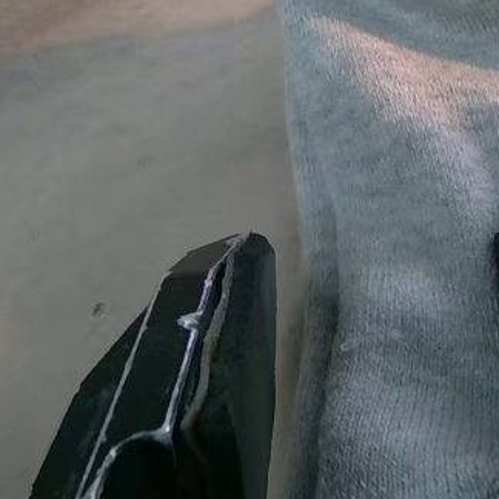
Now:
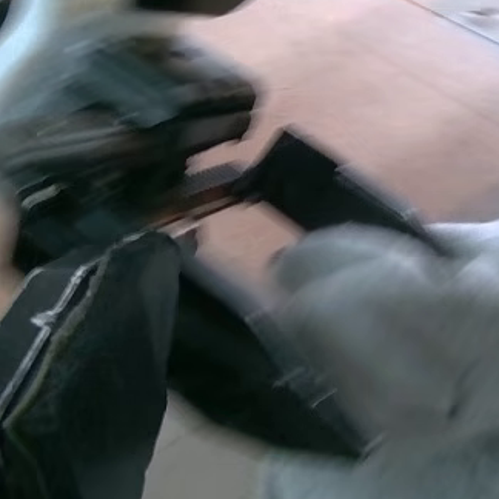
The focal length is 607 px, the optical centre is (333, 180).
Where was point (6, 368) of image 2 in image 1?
on the gripper
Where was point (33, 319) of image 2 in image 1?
on the gripper
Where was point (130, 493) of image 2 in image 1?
on the gripper
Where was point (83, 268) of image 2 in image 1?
on the gripper
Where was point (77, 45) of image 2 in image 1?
out of view
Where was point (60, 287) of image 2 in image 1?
on the gripper
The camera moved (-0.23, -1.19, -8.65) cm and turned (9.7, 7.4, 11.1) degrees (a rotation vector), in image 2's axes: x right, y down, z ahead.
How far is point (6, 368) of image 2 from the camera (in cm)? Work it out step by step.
In image 1: it moves with the camera, so can't triangulate
Depth by eye ≈ 6.0 cm
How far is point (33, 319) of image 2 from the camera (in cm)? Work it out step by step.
In image 1: it moves with the camera, so can't triangulate
Depth by eye ≈ 6.6 cm
